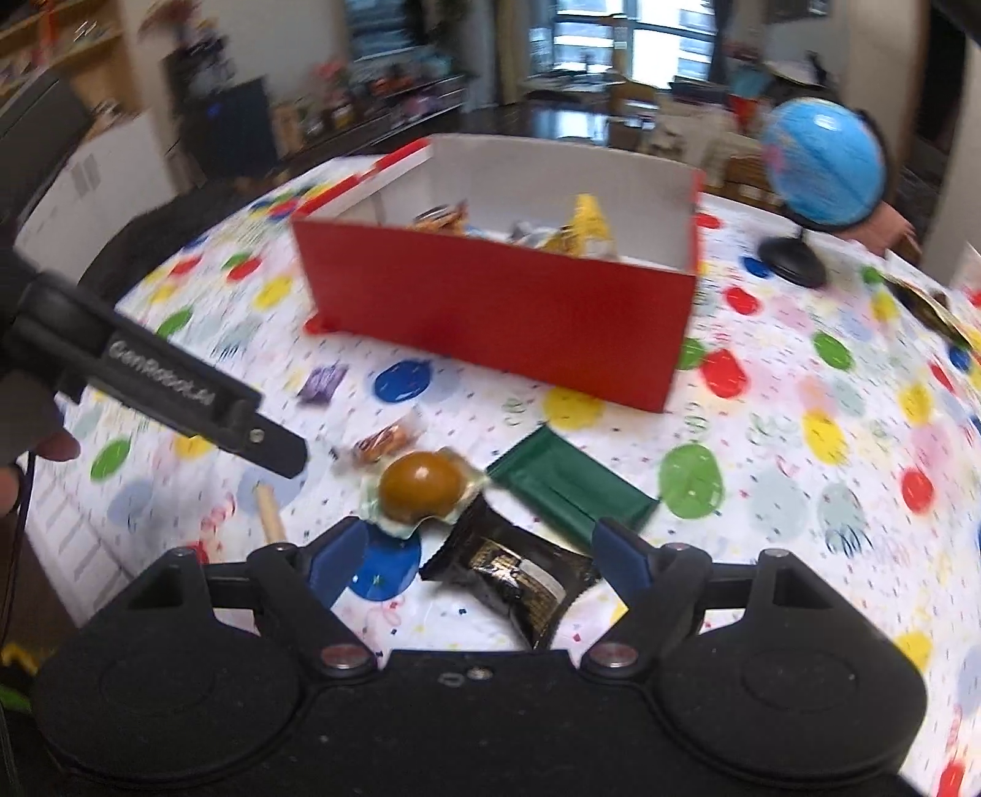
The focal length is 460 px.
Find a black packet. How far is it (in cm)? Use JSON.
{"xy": [522, 577], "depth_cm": 19.6}
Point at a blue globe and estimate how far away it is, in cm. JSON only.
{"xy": [826, 159], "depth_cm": 28.1}
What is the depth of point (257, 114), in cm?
187.7
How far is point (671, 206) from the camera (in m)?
0.366
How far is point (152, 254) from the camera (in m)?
0.600
